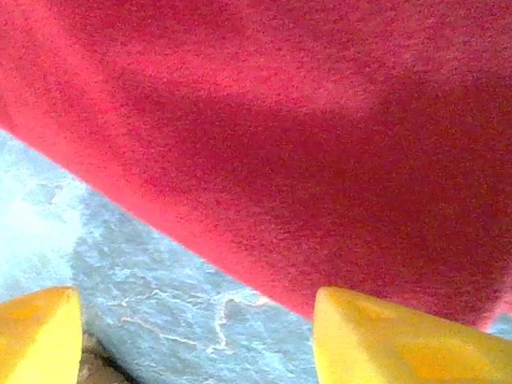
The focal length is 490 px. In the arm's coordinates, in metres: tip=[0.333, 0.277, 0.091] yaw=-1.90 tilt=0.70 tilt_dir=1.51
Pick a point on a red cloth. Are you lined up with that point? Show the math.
Red cloth: at (266, 56)
Where the gripper would land if it went straight down: (334, 159)
Error right in the image ≈ -0.023 m
Error up in the image ≈ 0.024 m
Image right, in the arm's axes = (cos(yaw), sin(yaw)) = (cos(-1.90), sin(-1.90)) = (-0.323, -0.946)
Image up, in the arm's axes = (-sin(yaw), cos(yaw)) = (0.946, -0.323)
Move = error right × image right + error up × image up = -0.023 × (-0.323, -0.946) + 0.024 × (0.946, -0.323) = (0.030, 0.014) m
Goal = tip + move = (0.333, 0.277) + (0.030, 0.014) = (0.363, 0.291) m
Distance to move = √(0.030² + 0.014²) = 0.033 m
Lined up (within 0.02 m)? 0.033 ≥ 0.02, so no
